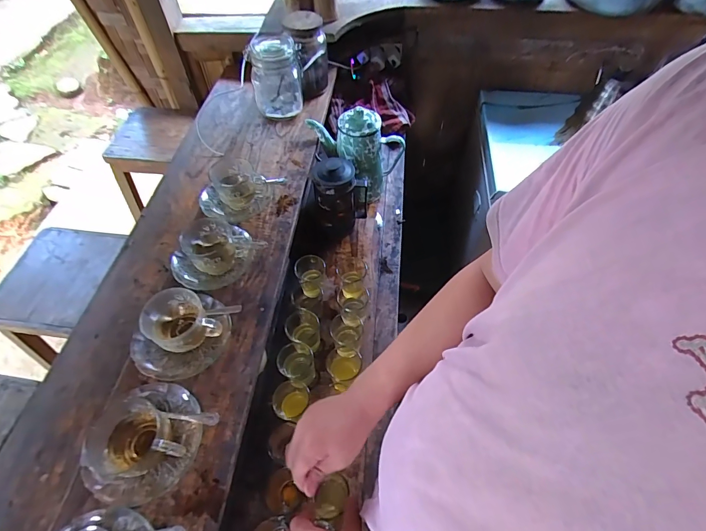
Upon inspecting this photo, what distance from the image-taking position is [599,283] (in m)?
0.225

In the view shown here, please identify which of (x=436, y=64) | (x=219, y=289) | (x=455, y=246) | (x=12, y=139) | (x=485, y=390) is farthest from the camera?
(x=12, y=139)

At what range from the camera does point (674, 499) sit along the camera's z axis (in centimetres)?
16.5

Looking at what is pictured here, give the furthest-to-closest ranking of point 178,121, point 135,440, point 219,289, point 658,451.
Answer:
point 178,121 → point 219,289 → point 135,440 → point 658,451

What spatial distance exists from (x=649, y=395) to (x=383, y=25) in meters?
1.122

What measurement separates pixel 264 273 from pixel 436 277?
110.2 cm

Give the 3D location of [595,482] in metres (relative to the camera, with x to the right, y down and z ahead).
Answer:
(0.129, 0.115, 0.197)

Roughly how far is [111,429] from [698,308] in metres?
0.563

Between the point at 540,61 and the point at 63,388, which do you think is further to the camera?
the point at 540,61

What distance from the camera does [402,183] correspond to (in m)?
0.966

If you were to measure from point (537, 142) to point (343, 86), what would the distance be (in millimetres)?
580

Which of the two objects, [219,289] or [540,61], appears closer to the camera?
[219,289]

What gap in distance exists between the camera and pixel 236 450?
1.596ft

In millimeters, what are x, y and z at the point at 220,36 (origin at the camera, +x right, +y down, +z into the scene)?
(-406, -699, 1130)

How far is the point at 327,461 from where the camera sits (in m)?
0.466

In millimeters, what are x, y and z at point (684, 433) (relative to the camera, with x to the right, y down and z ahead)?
(149, 76, 167)

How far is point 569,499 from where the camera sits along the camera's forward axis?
0.679 feet

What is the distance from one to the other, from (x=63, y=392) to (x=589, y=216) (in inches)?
32.40

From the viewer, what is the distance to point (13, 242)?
192.1 centimetres

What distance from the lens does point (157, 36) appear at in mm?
1180

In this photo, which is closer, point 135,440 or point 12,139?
point 135,440

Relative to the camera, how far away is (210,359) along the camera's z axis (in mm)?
542

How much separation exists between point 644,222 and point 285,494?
58.2cm
